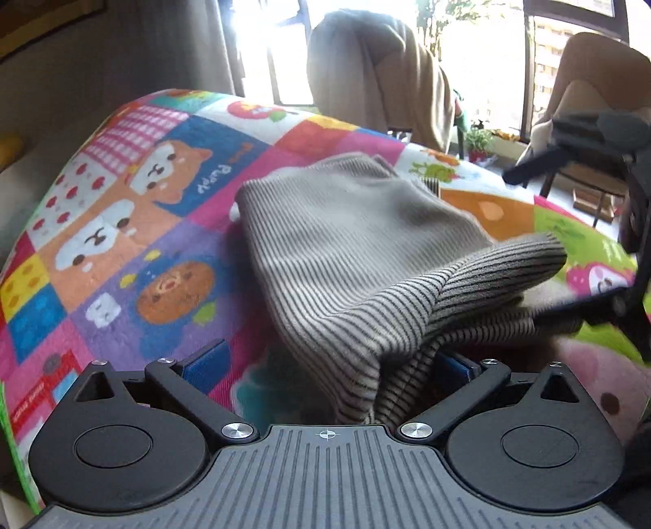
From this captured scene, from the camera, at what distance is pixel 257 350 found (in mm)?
202

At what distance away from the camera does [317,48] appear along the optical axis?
94.8 centimetres

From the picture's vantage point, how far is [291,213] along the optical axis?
0.890 ft

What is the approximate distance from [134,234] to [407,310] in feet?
1.202

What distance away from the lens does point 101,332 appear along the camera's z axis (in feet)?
0.731

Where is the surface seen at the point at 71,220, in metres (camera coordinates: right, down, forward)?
(-0.417, -0.081, 0.366)

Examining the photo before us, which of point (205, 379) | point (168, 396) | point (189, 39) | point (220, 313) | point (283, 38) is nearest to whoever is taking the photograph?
point (168, 396)

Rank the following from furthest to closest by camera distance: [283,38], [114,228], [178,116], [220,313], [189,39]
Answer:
[283,38] → [189,39] → [178,116] → [114,228] → [220,313]

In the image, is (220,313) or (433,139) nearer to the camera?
(220,313)

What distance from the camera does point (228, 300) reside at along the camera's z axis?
0.798ft

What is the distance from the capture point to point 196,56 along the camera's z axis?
0.597m

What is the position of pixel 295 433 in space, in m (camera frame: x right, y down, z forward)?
(-0.007, 0.037, 0.061)

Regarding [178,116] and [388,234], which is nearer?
[388,234]

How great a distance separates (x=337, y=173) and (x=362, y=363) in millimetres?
248

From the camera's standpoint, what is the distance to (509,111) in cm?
154.2

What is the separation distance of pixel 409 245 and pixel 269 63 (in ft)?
11.125

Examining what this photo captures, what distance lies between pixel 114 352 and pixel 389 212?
0.270 meters

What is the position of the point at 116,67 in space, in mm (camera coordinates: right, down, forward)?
(-901, -874, 856)

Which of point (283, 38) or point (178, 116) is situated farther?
point (283, 38)

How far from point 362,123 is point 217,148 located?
0.817 metres

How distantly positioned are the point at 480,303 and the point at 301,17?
301.9 centimetres

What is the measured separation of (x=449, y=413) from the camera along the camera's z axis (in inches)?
2.65

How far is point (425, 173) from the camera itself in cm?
38.2
